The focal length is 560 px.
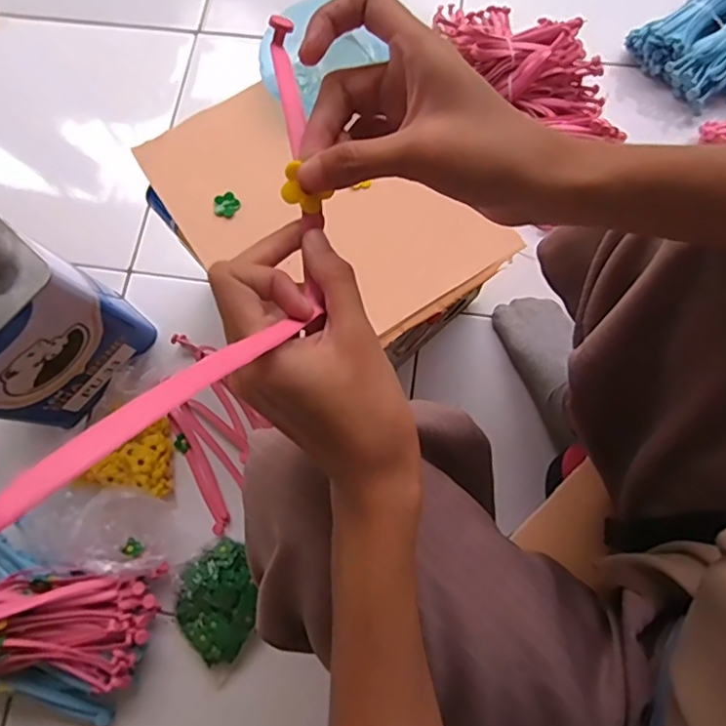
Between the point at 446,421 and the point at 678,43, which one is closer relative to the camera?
the point at 446,421

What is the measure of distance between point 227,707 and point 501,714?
43.9 centimetres

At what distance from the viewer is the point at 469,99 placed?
20.7cm

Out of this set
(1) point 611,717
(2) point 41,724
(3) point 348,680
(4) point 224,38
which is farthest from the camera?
(4) point 224,38

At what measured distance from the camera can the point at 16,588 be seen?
0.579 meters

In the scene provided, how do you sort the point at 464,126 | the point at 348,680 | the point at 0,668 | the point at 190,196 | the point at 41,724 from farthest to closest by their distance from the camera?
the point at 41,724 → the point at 0,668 → the point at 190,196 → the point at 348,680 → the point at 464,126

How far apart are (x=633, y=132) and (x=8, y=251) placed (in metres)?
0.819

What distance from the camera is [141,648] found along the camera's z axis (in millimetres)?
611

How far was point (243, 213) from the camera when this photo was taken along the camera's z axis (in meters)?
0.483

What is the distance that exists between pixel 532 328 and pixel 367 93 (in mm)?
480

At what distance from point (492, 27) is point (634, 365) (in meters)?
0.573

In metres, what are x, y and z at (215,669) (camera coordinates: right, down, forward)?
(-0.159, 0.325, 0.633)

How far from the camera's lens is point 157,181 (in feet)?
1.594

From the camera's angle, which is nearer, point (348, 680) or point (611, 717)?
point (348, 680)

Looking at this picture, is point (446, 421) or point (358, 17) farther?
point (446, 421)

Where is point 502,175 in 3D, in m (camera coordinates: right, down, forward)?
(0.055, -0.075, 0.212)

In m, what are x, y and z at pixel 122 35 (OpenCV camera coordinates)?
(-0.374, -0.511, 0.811)

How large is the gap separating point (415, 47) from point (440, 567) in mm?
246

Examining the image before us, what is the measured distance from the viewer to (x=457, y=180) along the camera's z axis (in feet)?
0.704

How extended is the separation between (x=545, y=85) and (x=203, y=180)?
0.460 m

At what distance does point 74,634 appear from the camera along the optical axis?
0.583m

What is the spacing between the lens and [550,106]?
682 millimetres

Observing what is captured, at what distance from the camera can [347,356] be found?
0.227 m
